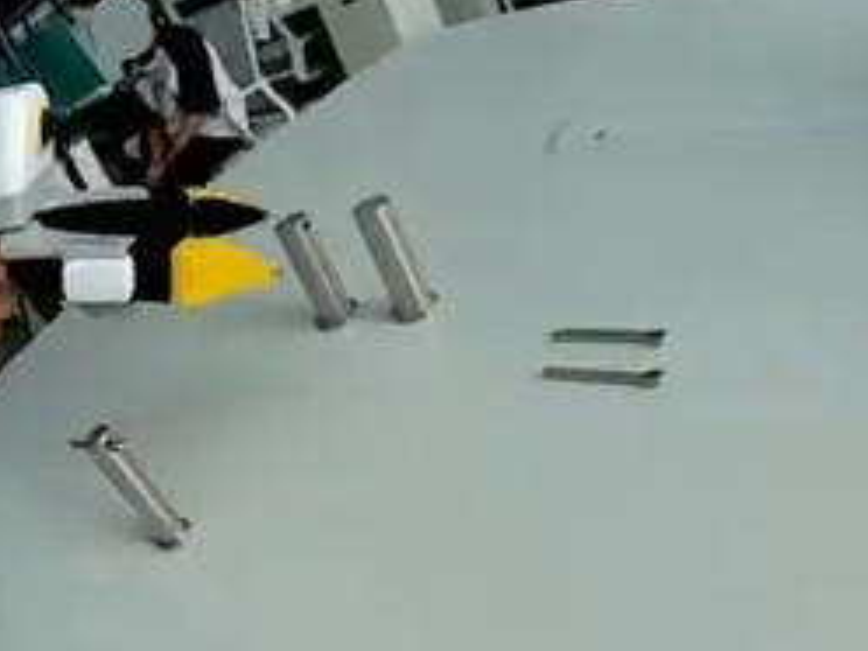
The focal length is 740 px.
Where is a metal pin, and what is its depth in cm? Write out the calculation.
Pixel: (379, 222)
Opposite edges: (371, 196), (419, 317)
Apparent span = sqrt((419 - 371)^2 + (317 - 196)^2) = 130 px
True span: about 6.7 cm
Distance = focal length * true span / apparent span = 740 * 6.7 / 130 = 38.1 cm
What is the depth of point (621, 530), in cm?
23.3
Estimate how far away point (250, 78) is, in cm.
245.6
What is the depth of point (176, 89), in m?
2.238
